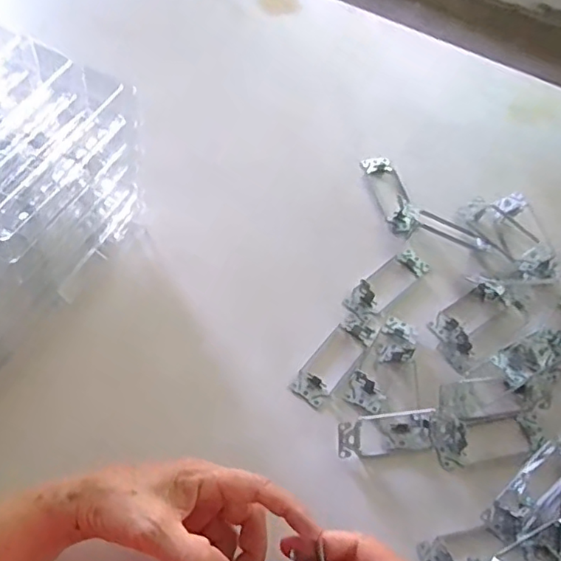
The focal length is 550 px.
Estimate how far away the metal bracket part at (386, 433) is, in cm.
49.0
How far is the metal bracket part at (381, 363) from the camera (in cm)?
52.6
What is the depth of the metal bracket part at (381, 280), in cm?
57.2
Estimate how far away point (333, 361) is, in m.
0.527
